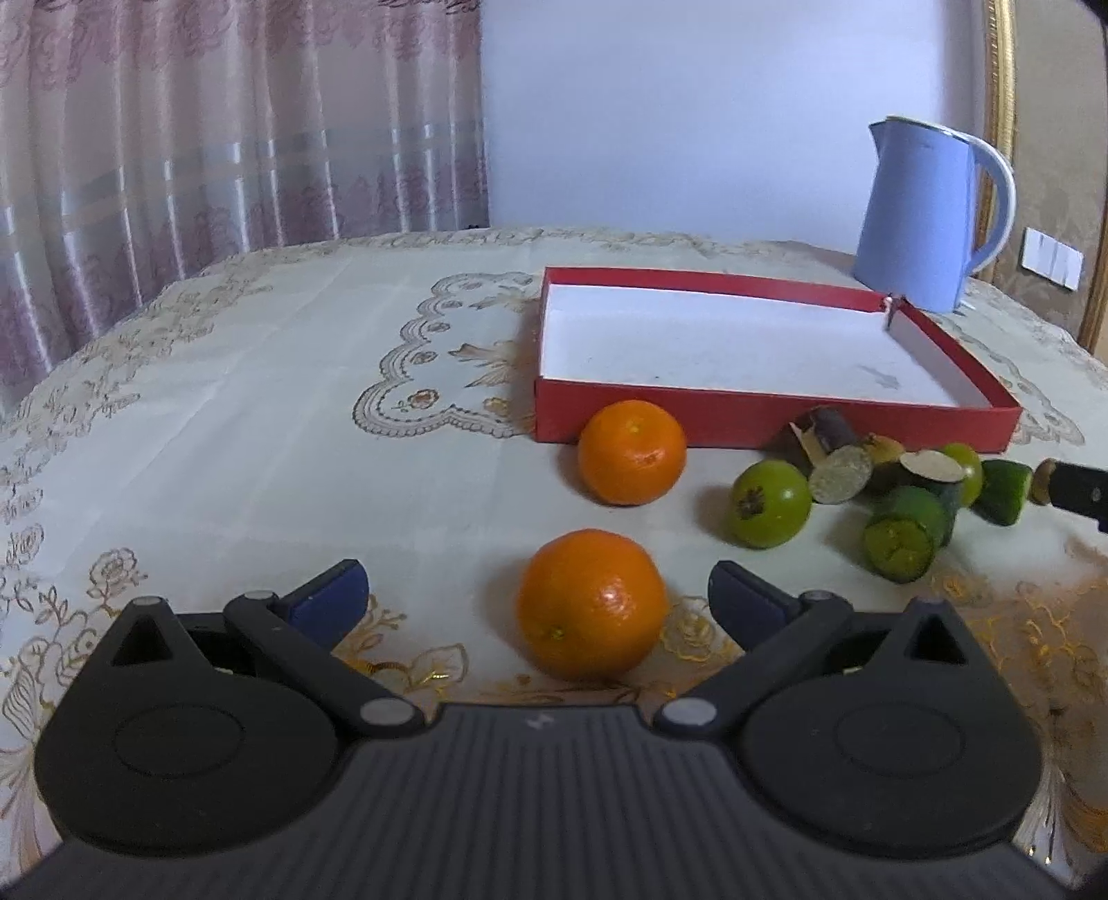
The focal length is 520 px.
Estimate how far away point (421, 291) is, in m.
0.449
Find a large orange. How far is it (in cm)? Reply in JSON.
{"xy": [590, 604], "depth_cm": 12.9}
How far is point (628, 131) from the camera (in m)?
1.069
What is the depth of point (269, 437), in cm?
25.6
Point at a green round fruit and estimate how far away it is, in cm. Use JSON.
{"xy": [771, 498], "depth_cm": 17.7}
